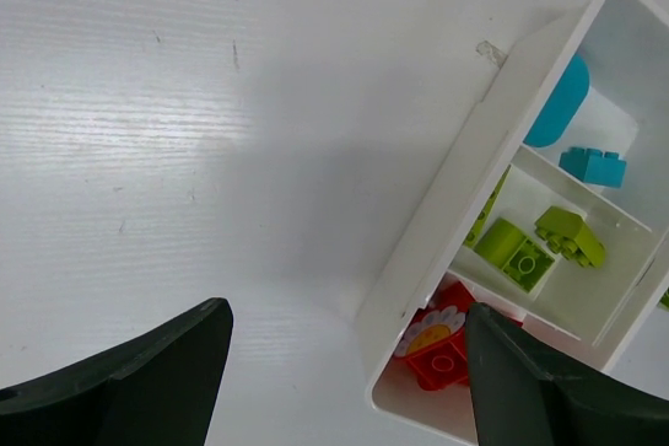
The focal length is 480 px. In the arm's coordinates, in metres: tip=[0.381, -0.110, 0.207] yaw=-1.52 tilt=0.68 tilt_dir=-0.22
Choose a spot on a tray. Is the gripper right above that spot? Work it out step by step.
Tray: pixel (458, 223)
Spot straight below the gripper: (292, 219)
Gap right in the picture: about 0.084 m
Gap up in the picture: about 0.009 m
Picture right, in the arm's axes = (cos(yaw), sin(yaw)) = (cos(-1.52), sin(-1.52)) = (0.051, -0.999)
Picture up, in the arm's axes = (-sin(yaw), cos(yaw)) = (0.999, 0.051)
Move = gap right * picture right + gap up * picture up = 0.084 * (0.051, -0.999) + 0.009 * (0.999, 0.051) = (0.013, -0.083) m
New position = tip + move = (0.381, -0.110) + (0.013, -0.083) = (0.394, -0.193) m
Distance to move = sqrt(0.013^2 + (-0.083)^2) = 0.084 m
Lined up (within 0.02 m)? 0.084 >= 0.02, so no
